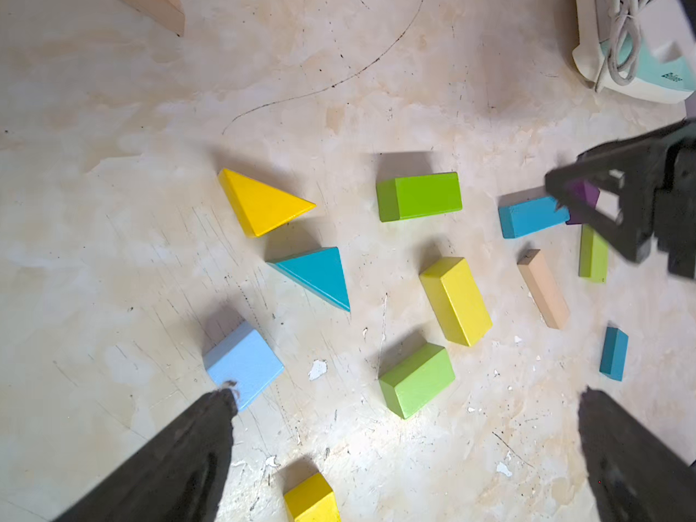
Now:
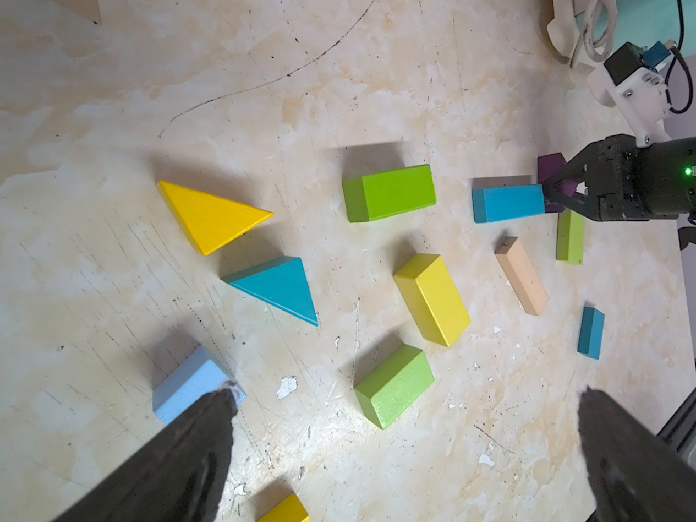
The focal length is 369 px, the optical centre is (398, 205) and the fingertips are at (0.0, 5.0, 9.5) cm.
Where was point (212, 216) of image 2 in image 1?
[263, 202]
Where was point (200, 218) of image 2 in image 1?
[254, 202]
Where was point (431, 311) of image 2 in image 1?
[454, 310]
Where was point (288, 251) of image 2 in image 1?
[325, 243]
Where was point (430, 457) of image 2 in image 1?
[448, 458]
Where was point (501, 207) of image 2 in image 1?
[525, 222]
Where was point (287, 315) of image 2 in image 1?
[321, 301]
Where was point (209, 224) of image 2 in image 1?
[261, 209]
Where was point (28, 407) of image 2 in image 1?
[102, 358]
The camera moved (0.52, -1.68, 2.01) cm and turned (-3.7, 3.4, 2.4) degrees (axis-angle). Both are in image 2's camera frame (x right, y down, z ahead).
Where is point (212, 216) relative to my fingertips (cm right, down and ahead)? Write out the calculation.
Match in image 1: (263, 202)
Lens distortion: small
Without the rotation = (263, 202) rotated by (3.7, -3.4, -2.4) degrees = (237, 184)
Parallax in y = 184 - 216 = -32 px
Pixels from centre = 184 - 205 = -21 px
Depth = (focal length * move down - pixels from centre * move ahead) / parallax = (369 * (-1.68) - (-21) * 2.01) / (-32) = (-619.92 - (-42.21)) / (-32) = -577.71 / (-32) = 18.1 cm
Right of the camera = (x - centre x) * depth / focal length = (212 - 398) * 18.1 / 369 = -9.1 cm
Down from the camera = (y - centre y) * depth / focal length = (216 - 205) * 18.1 / 369 = 0.5 cm
From the fingertips = (right, down, depth) - fingertips = (-9.1, 0.5, 18.1) - (0.0, 5.0, 9.5) = (-9.1, -4.5, 8.6) cm
Would the fingertips close on that exact spot? no
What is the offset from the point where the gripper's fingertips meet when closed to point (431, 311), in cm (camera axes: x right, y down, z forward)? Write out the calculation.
Match in image 1: (454, 310)
Lens distortion: small
Without the rotation = (454, 310) rotated by (3.7, -3.4, -2.4) degrees = (435, 282)
Parallax in y = 282 - 311 = -29 px
Pixels from centre = 282 - 205 = 77 px
Depth = (focal length * move down - pixels from centre * move ahead) / parallax = (369 * (-1.68) - 77 * 2.01) / (-29) = (-619.92 - 154.77) / (-29) = -774.69 / (-29) = 26.7 cm
Right of the camera ≈ 2.4 cm
Down from the camera ≈ 7.2 cm
From the fingertips = (right, down, depth) - fingertips = (2.4, 7.2, 26.7) - (0.0, 5.0, 9.5) = (2.4, 2.2, 17.2) cm
Would the fingertips close on that exact spot? no
